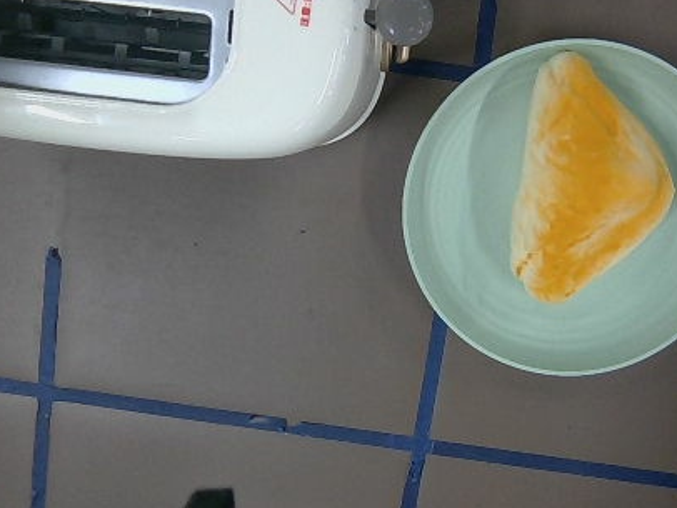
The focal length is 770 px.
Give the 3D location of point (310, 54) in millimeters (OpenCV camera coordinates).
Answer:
(-11, -79, 302)

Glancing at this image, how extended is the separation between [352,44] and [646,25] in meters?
0.219

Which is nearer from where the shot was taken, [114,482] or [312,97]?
[312,97]

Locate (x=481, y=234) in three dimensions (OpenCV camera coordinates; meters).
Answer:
(0.086, -0.012, 0.461)

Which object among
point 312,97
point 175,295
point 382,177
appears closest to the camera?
point 312,97

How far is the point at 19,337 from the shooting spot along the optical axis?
0.514m

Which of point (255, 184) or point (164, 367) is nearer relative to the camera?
point (255, 184)

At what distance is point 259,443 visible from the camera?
0.511m

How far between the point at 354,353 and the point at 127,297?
146 millimetres

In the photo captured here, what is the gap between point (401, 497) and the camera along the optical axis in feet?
1.664

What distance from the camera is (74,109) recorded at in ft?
1.039

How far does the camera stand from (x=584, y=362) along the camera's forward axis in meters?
0.457

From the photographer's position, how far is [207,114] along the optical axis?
31.2cm

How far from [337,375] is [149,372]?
0.394ft

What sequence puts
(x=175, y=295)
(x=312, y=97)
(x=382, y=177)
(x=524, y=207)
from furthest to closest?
(x=175, y=295) > (x=382, y=177) > (x=524, y=207) > (x=312, y=97)

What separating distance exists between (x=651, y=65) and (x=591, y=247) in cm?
10.8

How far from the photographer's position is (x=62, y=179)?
0.489 metres

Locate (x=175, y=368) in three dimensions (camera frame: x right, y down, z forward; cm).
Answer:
(-10.2, 7.3, 50.6)

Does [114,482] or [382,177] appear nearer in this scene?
[382,177]

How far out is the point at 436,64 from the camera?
0.448 metres

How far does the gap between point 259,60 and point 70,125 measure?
8.1 cm

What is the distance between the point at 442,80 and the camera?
1.476ft

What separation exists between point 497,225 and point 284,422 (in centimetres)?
18.6
